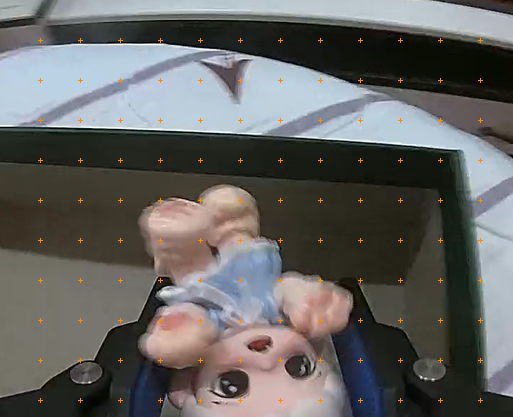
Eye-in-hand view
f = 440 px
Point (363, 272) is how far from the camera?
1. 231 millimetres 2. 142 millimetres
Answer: 2.
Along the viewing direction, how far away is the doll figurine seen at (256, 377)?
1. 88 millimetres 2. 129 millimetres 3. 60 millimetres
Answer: 1.
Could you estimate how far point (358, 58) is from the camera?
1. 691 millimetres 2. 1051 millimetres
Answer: 1.
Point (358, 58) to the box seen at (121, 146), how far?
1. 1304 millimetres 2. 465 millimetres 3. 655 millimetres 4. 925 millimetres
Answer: 3.
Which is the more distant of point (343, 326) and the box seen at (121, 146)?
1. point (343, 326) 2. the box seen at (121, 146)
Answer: 2.
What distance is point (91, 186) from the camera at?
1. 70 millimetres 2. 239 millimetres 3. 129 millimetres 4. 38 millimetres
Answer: 3.
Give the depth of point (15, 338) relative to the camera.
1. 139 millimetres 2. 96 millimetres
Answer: 1.
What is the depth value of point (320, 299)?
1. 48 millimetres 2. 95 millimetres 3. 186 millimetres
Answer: 2.
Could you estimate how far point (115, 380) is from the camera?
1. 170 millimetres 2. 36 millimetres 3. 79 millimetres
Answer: 3.
